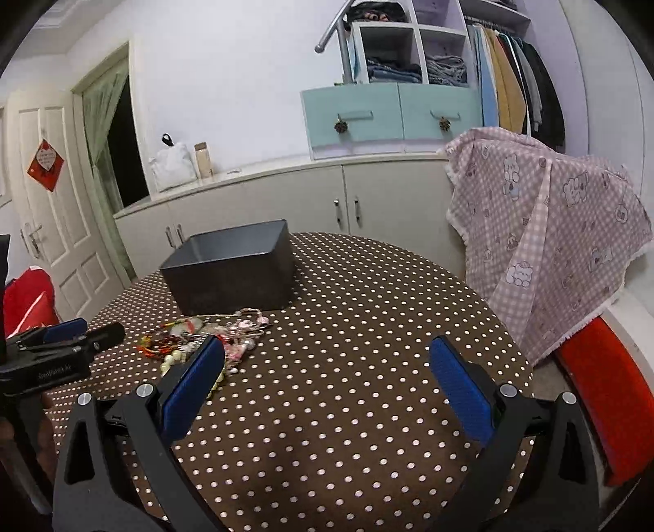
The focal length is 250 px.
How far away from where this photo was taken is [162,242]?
1.00 metres

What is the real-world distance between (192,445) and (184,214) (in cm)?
101.1

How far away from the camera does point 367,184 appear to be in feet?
2.85

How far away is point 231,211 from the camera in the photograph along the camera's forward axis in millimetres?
930

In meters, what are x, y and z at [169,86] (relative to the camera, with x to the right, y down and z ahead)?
(-0.928, -1.073, 1.003)

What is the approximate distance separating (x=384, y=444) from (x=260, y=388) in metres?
0.10

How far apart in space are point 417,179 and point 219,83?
3.774 ft

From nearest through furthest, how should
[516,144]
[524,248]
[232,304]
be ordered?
[232,304], [524,248], [516,144]

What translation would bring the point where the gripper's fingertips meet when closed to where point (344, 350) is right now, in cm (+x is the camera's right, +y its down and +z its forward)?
(1.5, 3.3, 7.6)

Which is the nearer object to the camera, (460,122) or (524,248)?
(524,248)

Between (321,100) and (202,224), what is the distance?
68.3 cm

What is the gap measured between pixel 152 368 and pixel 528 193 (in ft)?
2.62

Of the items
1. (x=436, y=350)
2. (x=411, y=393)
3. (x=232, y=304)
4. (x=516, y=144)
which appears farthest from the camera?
(x=516, y=144)

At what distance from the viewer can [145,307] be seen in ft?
0.98

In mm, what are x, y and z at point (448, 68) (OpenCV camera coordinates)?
(518, -841, 727)

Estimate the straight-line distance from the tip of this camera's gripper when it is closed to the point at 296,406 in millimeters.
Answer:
75

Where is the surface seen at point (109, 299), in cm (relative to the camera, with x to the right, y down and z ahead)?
(-181.3, 26.7, 153.7)

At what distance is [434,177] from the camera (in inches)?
32.88

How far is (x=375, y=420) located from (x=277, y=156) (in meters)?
1.33

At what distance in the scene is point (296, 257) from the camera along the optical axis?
36.3 cm

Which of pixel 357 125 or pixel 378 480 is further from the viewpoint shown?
pixel 357 125

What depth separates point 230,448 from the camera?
0.435 feet

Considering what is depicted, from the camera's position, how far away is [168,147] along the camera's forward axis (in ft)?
3.88

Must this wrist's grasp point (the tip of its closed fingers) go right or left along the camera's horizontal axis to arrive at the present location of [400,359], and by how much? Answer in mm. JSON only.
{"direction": "right", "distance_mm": 59}

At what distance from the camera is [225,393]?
0.575ft

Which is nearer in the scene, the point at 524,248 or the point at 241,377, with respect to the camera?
the point at 241,377

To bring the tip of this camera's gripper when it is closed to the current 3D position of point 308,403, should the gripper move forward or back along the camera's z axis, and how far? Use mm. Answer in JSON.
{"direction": "forward", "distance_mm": 35}
